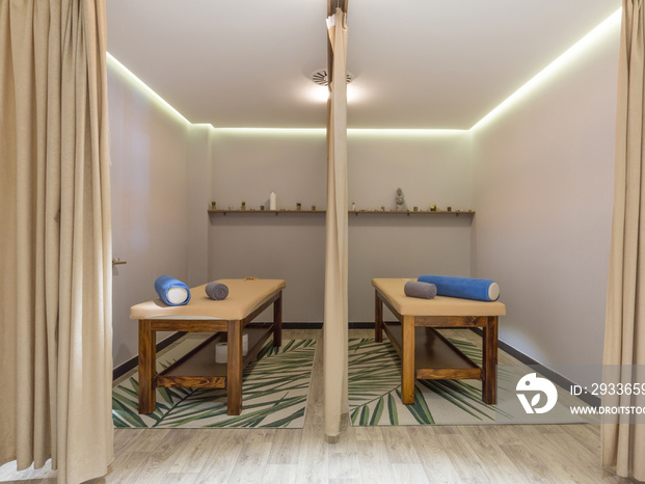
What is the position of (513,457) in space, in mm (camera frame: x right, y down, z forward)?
(890, 1004, 1698)

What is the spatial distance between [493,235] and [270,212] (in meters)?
2.50

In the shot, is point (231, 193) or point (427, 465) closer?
point (427, 465)

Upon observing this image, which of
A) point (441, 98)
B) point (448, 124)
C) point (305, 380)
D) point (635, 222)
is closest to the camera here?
point (635, 222)

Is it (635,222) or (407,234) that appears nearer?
(635,222)

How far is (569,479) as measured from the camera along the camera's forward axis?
60.0 inches

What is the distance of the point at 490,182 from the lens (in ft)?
12.6

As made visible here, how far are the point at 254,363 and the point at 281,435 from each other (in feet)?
4.10

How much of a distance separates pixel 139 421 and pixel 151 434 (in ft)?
0.61

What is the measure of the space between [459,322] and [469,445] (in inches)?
26.3

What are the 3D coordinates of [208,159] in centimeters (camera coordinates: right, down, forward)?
(-133, -96, 434)

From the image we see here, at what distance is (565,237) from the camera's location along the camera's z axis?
2.58 meters

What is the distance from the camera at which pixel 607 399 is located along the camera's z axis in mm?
1480

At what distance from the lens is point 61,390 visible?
1.47m

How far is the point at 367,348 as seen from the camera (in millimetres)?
3528

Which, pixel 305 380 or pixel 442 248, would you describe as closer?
pixel 305 380

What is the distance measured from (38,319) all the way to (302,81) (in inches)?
94.2

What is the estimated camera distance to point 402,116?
3.83m

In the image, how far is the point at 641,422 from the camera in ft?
4.67

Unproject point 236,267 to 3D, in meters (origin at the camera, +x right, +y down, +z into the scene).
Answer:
(-1.03, 0.31, 4.47)

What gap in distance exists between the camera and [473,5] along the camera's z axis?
6.50 feet

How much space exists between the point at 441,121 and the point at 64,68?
11.3 ft

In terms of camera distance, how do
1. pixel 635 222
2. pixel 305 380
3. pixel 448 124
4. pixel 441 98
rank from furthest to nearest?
pixel 448 124 > pixel 441 98 > pixel 305 380 > pixel 635 222
